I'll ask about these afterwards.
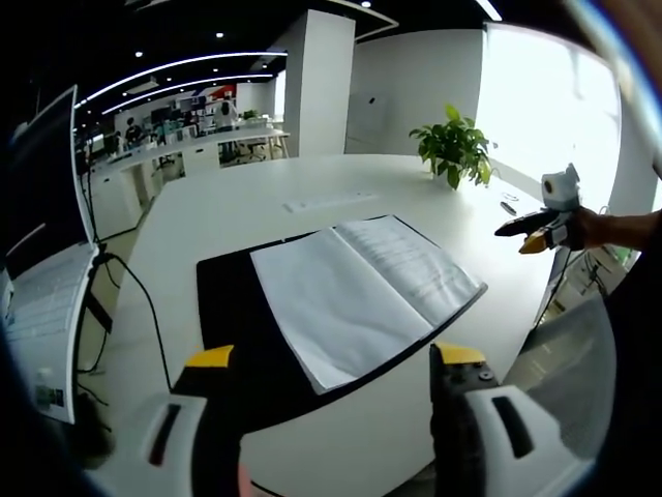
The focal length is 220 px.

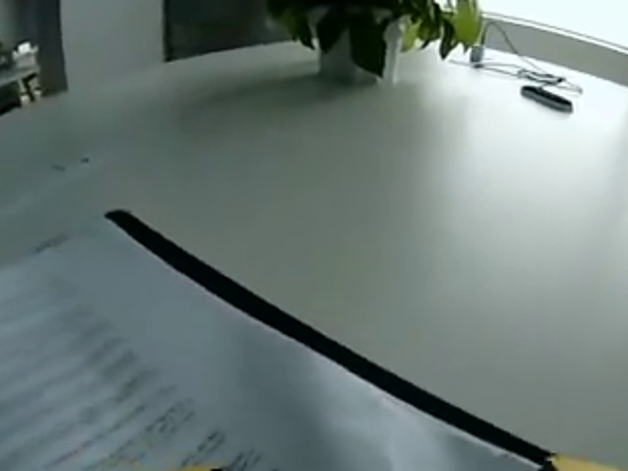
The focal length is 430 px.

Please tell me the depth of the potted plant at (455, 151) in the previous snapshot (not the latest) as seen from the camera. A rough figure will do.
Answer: Roughly 0.73 m
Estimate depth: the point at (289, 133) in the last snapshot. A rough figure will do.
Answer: Roughly 0.43 m
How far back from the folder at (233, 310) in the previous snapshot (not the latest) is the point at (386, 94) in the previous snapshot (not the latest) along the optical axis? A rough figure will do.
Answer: Roughly 2.32 m
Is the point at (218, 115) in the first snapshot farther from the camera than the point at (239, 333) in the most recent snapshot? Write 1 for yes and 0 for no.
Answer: 1
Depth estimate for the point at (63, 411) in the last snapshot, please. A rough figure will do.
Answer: Roughly 0.14 m
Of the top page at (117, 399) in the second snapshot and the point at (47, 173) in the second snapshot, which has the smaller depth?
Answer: The top page at (117, 399) in the second snapshot
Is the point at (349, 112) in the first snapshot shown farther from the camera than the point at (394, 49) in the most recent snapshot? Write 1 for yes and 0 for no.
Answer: 1
